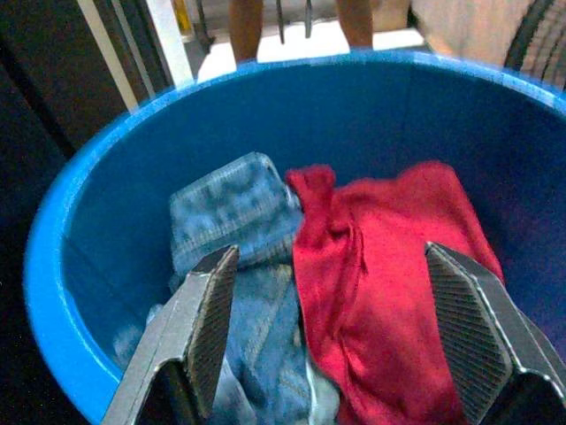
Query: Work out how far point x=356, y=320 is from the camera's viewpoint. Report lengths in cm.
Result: 23.2
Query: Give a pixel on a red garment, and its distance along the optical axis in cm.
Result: x=389, y=266, 25.2 centimetres
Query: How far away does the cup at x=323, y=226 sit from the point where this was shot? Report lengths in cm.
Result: No cup visible.
